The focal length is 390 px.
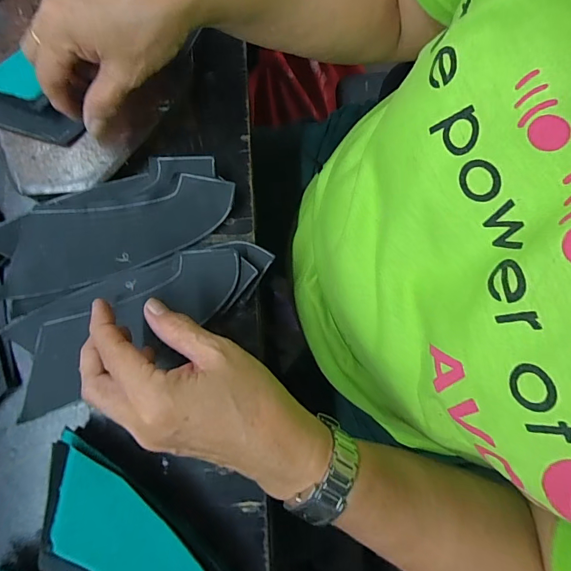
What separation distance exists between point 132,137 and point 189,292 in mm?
137

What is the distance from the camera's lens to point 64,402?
28.8 centimetres

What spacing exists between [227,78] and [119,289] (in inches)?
8.27

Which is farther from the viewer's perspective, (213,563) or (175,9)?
(213,563)

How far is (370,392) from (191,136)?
271 millimetres

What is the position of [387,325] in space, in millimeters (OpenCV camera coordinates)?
(67, 24, 269)

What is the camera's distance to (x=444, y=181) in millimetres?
198

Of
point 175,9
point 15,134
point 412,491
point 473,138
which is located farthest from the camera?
point 15,134

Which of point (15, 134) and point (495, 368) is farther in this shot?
point (15, 134)

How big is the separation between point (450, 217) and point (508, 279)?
41mm

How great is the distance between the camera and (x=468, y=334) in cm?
20.7

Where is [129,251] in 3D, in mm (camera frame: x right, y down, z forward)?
(-129, -29, 308)

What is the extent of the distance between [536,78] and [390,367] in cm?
19.5

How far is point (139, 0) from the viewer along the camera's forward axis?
198 mm

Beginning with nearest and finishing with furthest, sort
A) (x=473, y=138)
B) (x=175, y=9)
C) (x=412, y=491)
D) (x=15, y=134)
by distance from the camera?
1. (x=473, y=138)
2. (x=175, y=9)
3. (x=412, y=491)
4. (x=15, y=134)

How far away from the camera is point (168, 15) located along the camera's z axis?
0.208 metres

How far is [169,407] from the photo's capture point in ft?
0.692

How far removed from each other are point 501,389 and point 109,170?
0.986ft

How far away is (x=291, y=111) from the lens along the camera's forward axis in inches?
32.24

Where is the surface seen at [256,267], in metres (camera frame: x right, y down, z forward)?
(-0.025, -0.016, 0.311)

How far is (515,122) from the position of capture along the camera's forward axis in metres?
0.166

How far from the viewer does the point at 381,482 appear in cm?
24.4

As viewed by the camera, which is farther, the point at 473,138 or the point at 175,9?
the point at 175,9
